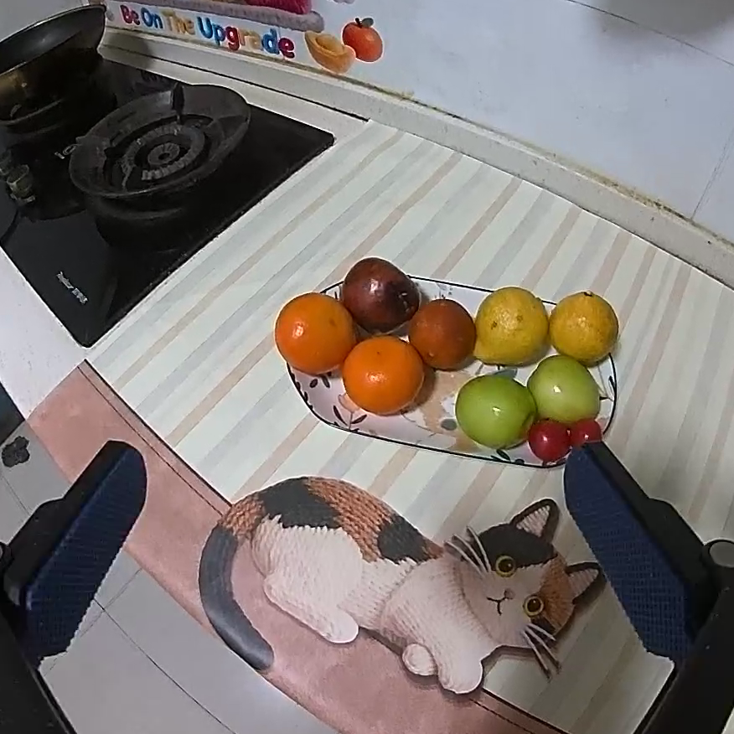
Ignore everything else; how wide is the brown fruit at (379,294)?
Roughly 2.4 inches.
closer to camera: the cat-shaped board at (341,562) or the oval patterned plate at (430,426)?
The cat-shaped board.
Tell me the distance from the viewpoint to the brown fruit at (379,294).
Roughly 16.1 inches.
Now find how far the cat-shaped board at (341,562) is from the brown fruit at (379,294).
Roughly 8.3 inches.
